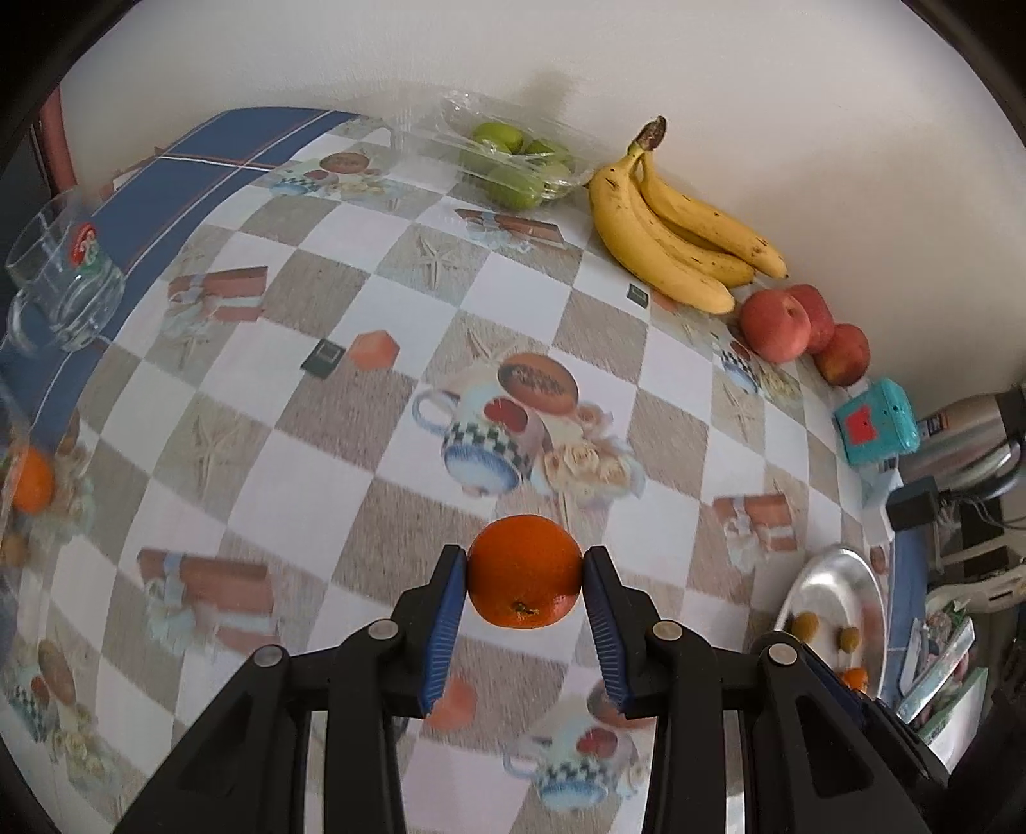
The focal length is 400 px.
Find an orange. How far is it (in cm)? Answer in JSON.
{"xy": [525, 562], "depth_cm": 12.1}
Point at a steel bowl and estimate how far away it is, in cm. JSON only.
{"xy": [835, 586], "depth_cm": 26.4}
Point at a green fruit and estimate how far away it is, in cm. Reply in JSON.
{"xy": [489, 131], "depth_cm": 29.9}
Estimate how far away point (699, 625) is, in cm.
22.2
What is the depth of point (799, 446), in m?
0.307
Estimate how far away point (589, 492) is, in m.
0.232
